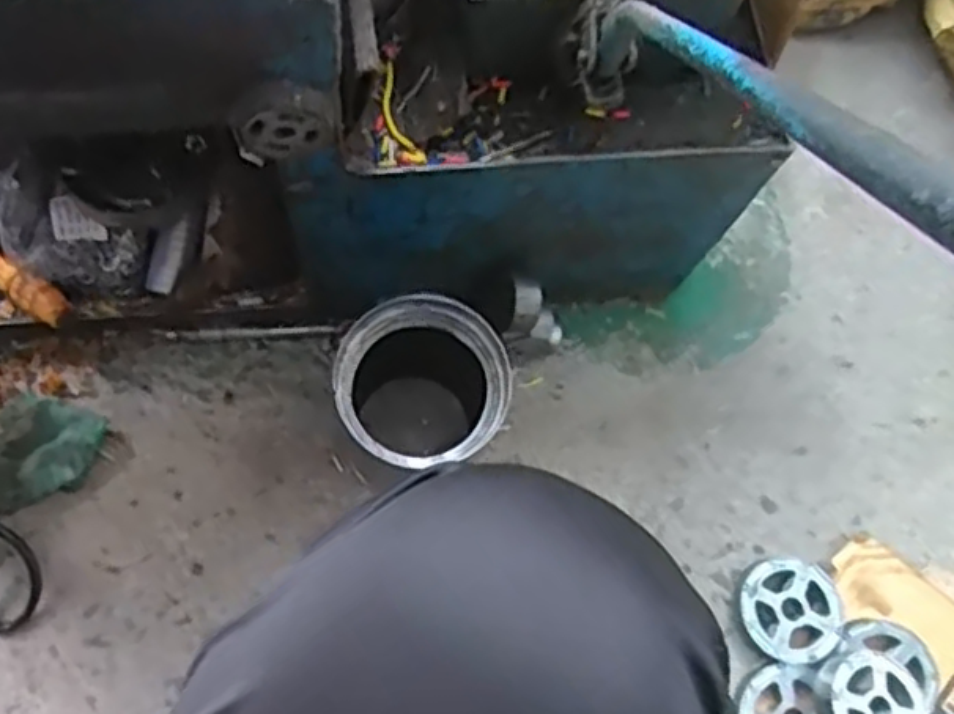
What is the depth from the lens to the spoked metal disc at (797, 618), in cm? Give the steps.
Edge pixels: (790, 557), (790, 664)
Physical size across the line of sight ≈ 8.4 cm
Apparent size = 664 - 557 = 107 px
Focal length ≈ 910 px
Distance from the camera = focal length · physical size / apparent size = 910 · 8.4 / 107 = 71.4 cm
